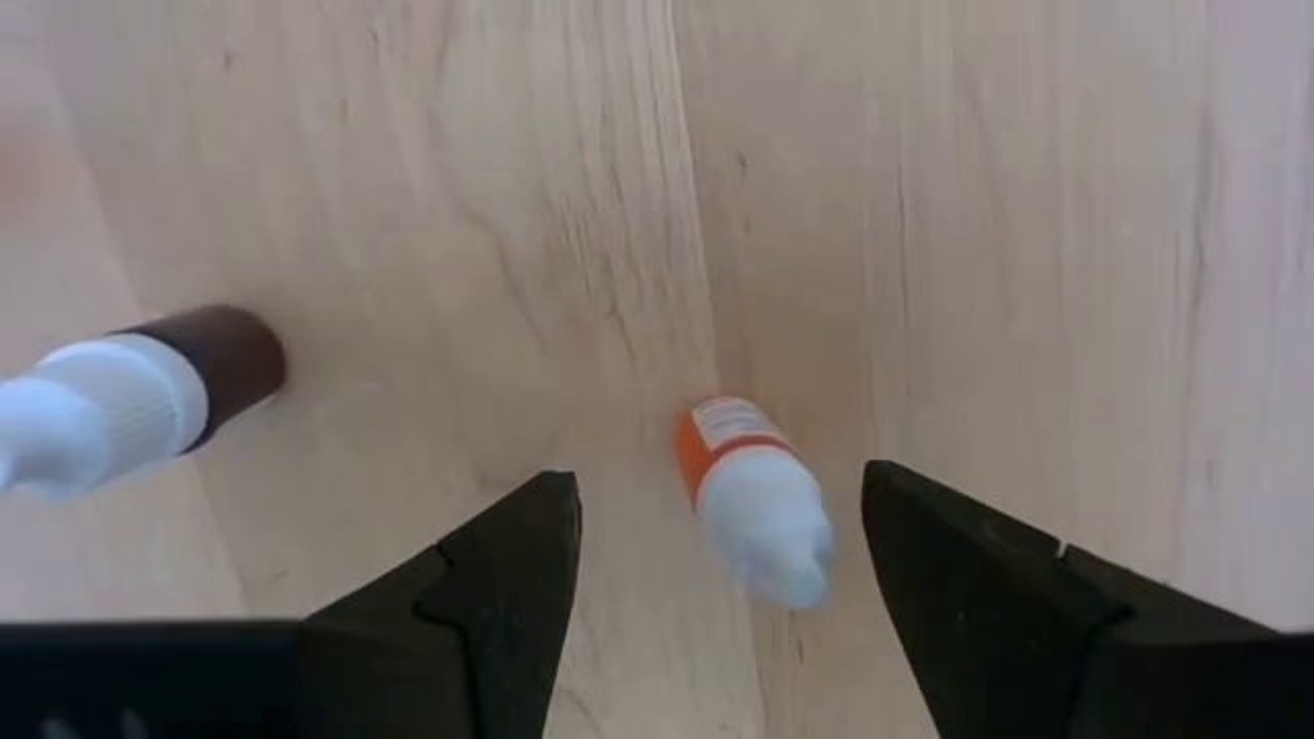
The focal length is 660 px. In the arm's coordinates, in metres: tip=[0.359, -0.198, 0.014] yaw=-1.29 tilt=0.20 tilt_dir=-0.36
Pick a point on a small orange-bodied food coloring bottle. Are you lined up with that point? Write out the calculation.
Small orange-bodied food coloring bottle: pixel (750, 495)
Spot straight below the gripper: (726, 485)
Error right in the picture ≈ -0.002 m
Error up in the picture ≈ 0.008 m
Picture right, in the arm's axes = (cos(yaw), sin(yaw)) = (cos(-1.29), sin(-1.29)) = (0.277, -0.961)
Picture up, in the arm's axes = (-sin(yaw), cos(yaw)) = (0.961, 0.277)
Move = error right × picture right + error up × picture up = -0.002 × (0.277, -0.961) + 0.008 × (0.961, 0.277) = (0.007, 0.004) m
Target = tip + move = (0.359, -0.198) + (0.007, 0.004) = (0.366, -0.194) m
Length of the move = √(0.007² + 0.004²) = 0.008 m
Lined up (within 0.02 m)? 0.008 < 0.02, so yes
